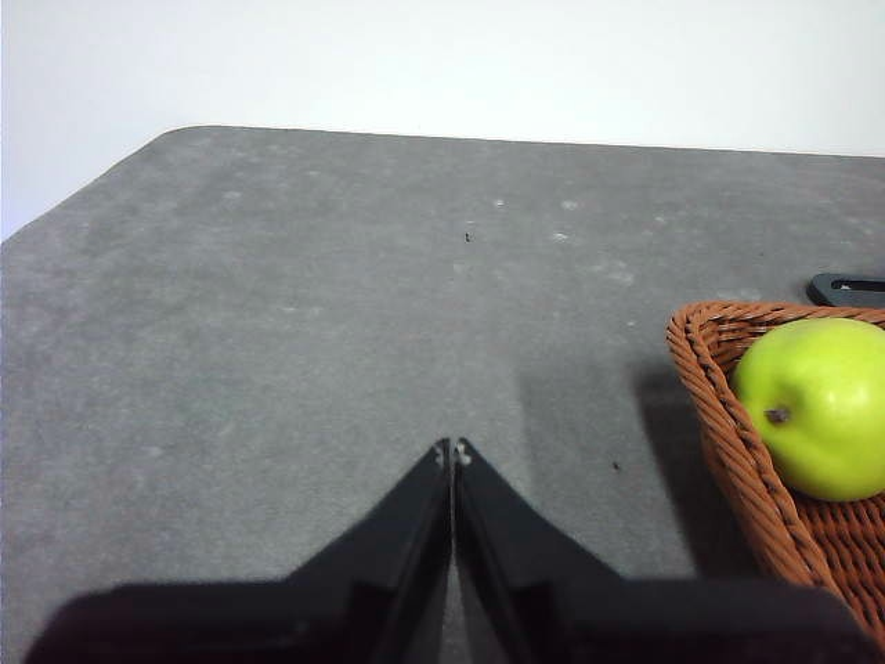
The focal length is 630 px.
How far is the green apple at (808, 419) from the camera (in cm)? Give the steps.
Real span: about 7.0 cm
Edge pixels: (808, 320), (808, 494)
Span in the image = 494 - 320 = 174 px
Depth = focal length * real span / span in the image = 630 * 7.0 / 174 = 25.3 cm
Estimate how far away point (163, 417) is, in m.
0.315
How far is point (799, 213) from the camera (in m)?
0.583
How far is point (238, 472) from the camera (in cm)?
28.6
